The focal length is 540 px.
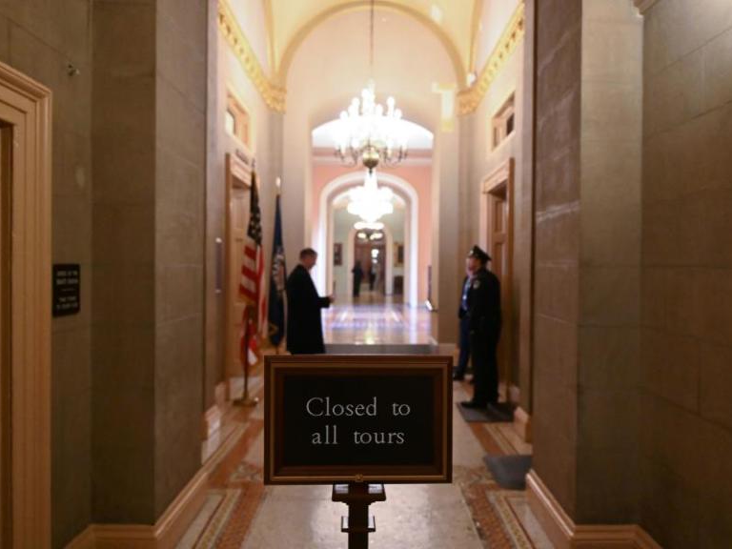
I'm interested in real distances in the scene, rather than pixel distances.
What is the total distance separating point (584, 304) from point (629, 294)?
228 mm

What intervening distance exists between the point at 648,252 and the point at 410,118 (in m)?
8.42

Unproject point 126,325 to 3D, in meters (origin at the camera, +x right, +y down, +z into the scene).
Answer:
(-1.19, 0.25, 2.72)

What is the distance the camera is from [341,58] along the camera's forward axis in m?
9.21

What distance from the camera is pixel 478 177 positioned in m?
7.80

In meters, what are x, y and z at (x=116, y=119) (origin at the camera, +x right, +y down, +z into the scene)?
(-1.23, -0.77, 2.70)

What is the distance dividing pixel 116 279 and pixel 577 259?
2.30 metres

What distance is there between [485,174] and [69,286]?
5797mm

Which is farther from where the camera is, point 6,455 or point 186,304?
point 186,304

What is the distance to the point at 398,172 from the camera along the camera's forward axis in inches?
670

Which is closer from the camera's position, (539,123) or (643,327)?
(643,327)

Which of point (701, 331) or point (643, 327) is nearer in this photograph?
point (701, 331)

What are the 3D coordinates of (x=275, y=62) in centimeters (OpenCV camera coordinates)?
(-140, -330, 844)

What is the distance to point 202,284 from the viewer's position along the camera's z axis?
3449 mm

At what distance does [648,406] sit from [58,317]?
2791 mm

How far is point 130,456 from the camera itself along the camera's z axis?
2727 millimetres

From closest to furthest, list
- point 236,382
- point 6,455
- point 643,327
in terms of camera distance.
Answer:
point 6,455 < point 643,327 < point 236,382

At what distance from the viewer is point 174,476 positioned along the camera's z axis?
9.82 ft

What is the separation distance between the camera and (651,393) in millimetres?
2576

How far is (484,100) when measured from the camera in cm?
748

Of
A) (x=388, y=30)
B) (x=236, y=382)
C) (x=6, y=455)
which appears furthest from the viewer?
(x=388, y=30)

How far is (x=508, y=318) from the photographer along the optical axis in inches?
232

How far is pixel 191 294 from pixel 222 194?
2.74 m
